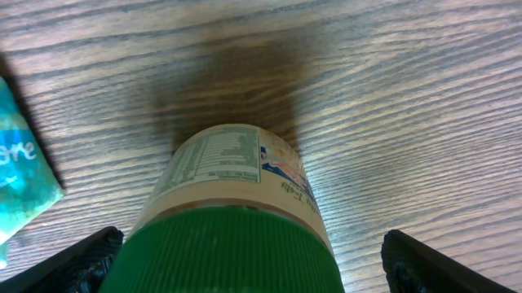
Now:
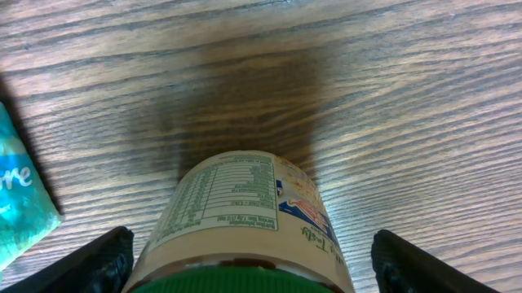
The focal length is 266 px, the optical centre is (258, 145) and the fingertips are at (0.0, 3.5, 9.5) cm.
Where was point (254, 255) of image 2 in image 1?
[238, 201]
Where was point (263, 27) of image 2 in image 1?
[247, 9]
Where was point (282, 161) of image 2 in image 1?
[267, 133]
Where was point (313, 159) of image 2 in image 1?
[296, 133]
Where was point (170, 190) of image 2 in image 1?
[164, 163]
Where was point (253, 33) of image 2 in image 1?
[238, 15]
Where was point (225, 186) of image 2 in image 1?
[215, 151]
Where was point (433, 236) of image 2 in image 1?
[405, 203]
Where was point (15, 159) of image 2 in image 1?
[20, 134]
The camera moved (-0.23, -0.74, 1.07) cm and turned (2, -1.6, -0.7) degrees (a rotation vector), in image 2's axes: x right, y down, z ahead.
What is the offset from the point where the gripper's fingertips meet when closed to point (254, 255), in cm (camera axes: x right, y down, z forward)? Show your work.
In image 1: (238, 201)
Lens distortion: small
Corrected for the turn = (238, 201) rotated by (-2, 1.6, 0.7) degrees = (245, 210)
Parallax in y = 210 − 255 = -45 px
Pixels from centre = 210 − 145 = 65 px
Depth = (focal length × move down − pixels from centre × move ahead) / parallax = (266 × (-0.74) − 65 × 1.07) / (-45) = (-196.84 − 69.55) / (-45) = -266.39 / (-45) = 5.9 cm
Right of the camera = (x − centre x) × depth / focal length = (254 − 258) × 5.9 / 266 = -0.1 cm
Down from the camera = (y − centre y) × depth / focal length = (255 − 145) × 5.9 / 266 = 2.4 cm
From the fingertips = (right, down, depth) − fingertips = (-0.1, 2.4, 5.9) − (0.0, 3.5, 9.5) = (-0.1, -1.1, -3.6) cm
Is that point where the fingertips would close? no
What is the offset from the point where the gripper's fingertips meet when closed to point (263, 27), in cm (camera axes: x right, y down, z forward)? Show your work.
In image 1: (247, 9)
Lens distortion: small
Corrected for the turn = (247, 9) rotated by (-2, 1.6, 0.7) degrees = (256, 21)
Parallax in x = 256 − 263 = -7 px, too small to triangulate
Depth by eye ≈ 9.3 cm
Right of the camera = (x − centre x) × depth / focal length = (263 − 258) × 9.3 / 266 = 0.2 cm
Down from the camera = (y − centre y) × depth / focal length = (27 − 145) × 9.3 / 266 = -4.1 cm
From the fingertips = (right, down, depth) − fingertips = (0.2, -4.1, 9.3) − (0.0, 3.5, 9.5) = (0.2, -7.6, -0.2) cm
Is that point where the fingertips would close? no
